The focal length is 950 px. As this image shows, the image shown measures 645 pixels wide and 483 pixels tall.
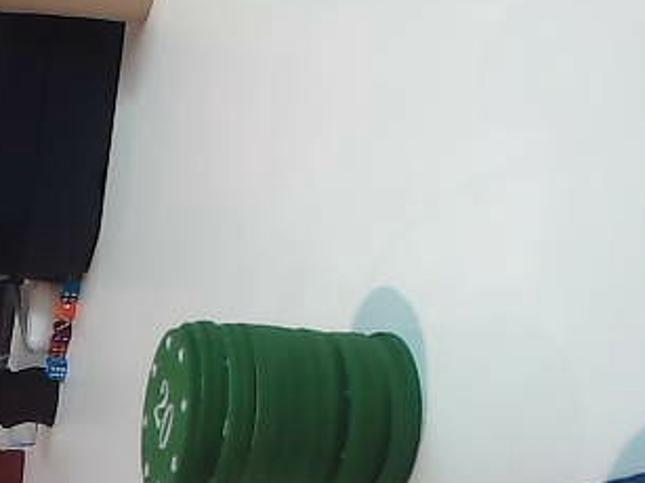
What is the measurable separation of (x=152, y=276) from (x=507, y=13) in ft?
0.987

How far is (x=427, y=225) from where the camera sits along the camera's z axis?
226 millimetres

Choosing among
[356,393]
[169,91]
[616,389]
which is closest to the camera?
[616,389]

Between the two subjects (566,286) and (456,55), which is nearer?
(566,286)

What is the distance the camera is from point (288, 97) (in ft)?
1.059

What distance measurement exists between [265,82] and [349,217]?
99mm

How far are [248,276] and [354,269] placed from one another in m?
0.085

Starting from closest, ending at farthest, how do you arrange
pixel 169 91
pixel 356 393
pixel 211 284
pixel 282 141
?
pixel 356 393 < pixel 282 141 < pixel 211 284 < pixel 169 91

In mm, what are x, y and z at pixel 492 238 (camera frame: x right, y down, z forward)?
(36, -1, 200)

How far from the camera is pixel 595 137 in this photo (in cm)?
17.2

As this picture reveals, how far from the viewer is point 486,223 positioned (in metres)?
0.203

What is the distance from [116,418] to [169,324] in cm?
9.4

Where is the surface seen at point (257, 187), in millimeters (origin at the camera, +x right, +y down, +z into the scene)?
(-23, -19, 342)

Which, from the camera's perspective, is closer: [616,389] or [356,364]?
[616,389]

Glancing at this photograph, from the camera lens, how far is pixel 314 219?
11.38 inches

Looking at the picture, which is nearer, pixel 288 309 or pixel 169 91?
pixel 288 309

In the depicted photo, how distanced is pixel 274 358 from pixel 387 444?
1.28 inches

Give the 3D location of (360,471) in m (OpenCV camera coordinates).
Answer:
(0.008, 0.051, 0.215)

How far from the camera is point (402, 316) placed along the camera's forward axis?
0.232 m

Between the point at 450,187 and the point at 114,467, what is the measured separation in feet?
1.074

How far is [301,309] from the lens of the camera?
11.47 inches

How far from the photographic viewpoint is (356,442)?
0.695 ft

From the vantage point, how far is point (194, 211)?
0.415 m
